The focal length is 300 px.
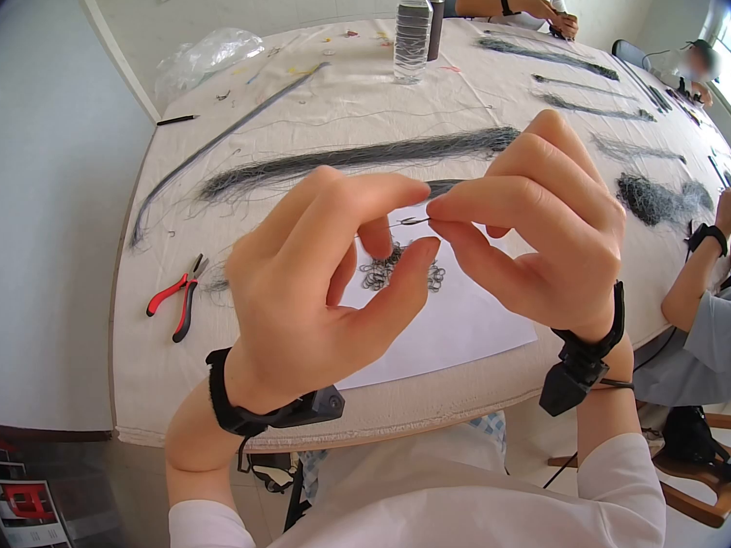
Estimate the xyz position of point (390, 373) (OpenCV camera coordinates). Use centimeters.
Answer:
(2.6, 10.6, 30.4)

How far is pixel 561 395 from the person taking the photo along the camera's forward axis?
15.1 cm

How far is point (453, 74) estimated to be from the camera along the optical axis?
503 mm

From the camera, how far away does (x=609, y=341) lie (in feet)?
0.484

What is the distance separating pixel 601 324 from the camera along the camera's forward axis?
138mm

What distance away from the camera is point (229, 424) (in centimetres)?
16.2

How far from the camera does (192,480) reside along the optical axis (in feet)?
0.630

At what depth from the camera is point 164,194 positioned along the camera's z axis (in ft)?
1.336

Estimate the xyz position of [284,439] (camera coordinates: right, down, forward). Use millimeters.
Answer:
(-89, 182, 280)

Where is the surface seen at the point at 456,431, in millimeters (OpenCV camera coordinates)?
(148, 256, 416)

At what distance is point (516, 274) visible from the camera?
116 millimetres

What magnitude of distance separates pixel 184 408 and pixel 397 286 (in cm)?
21.7

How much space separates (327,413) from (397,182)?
0.553ft

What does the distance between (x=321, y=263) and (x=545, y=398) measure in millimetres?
173

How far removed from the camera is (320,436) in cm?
28.1
